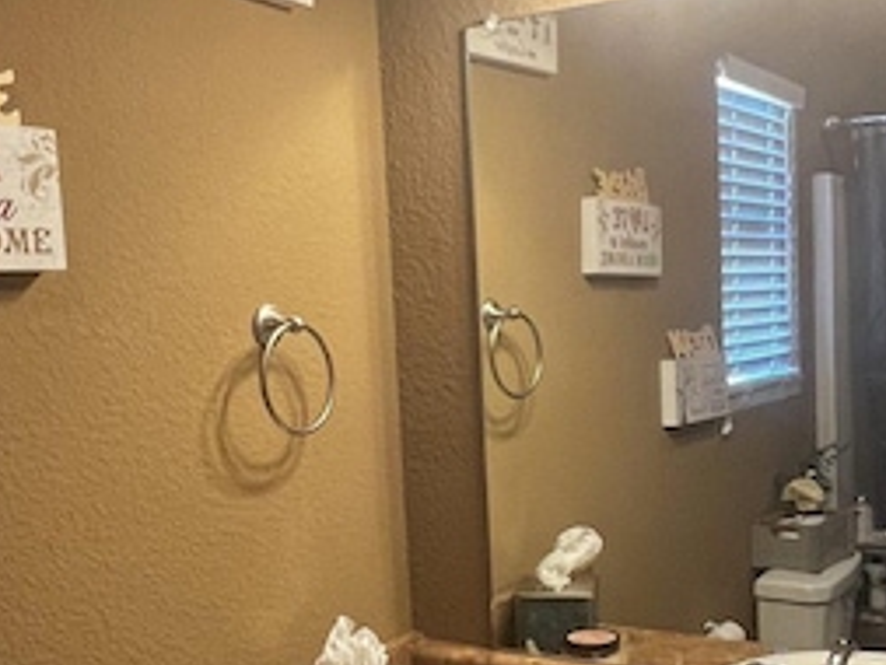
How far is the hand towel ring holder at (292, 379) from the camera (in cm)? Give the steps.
Endpoints: (290, 313), (301, 443)
True size ≈ 17.7 cm
Size in pixels = √((301 − 290)² + (443 − 313)²) = 130 px
Focal length ≈ 1130 px
Depth = focal length × true size ÷ size in pixels = 1130 × 17.7 ÷ 130 = 153.9 cm
